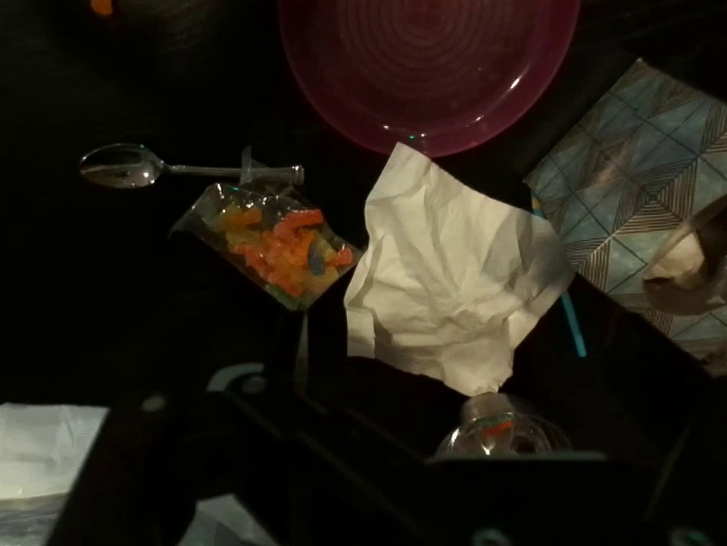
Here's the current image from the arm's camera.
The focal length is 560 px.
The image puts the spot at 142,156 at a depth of 404 mm.
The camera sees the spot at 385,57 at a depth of 374 mm.
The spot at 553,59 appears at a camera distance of 359 mm.
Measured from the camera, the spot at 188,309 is 481 mm away.
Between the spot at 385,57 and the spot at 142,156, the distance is 188 mm.
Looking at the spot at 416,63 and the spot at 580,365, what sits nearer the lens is the spot at 416,63.
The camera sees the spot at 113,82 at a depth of 385 mm.
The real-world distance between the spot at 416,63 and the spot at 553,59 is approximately 87 mm.
